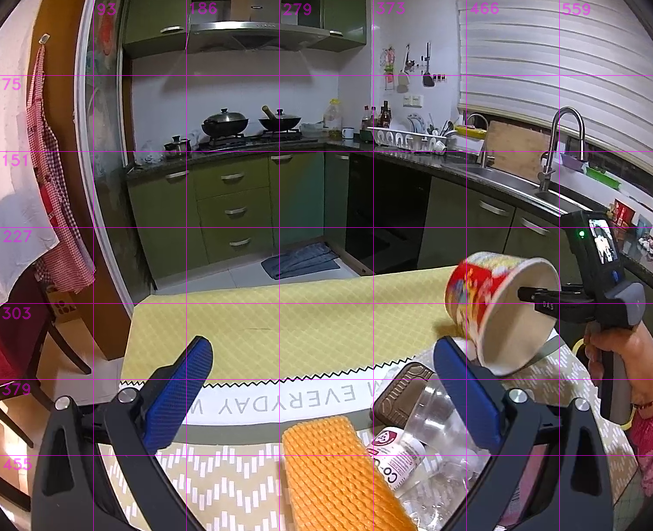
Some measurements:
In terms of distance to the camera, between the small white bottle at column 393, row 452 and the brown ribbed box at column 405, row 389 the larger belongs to the brown ribbed box.
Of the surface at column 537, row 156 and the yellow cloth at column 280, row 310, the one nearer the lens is the yellow cloth at column 280, row 310.
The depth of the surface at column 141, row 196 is 1211 millimetres.
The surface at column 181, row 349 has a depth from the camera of 280 millimetres.
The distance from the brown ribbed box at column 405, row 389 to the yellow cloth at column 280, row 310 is 188 millimetres.
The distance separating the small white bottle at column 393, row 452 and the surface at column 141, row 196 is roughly 1606 millimetres.
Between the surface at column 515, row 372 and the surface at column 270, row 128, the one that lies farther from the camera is the surface at column 270, row 128.
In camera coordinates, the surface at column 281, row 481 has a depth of 170 millimetres.
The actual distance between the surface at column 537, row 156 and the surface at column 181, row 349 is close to 1532 millimetres.
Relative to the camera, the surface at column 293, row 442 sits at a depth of 163 millimetres.
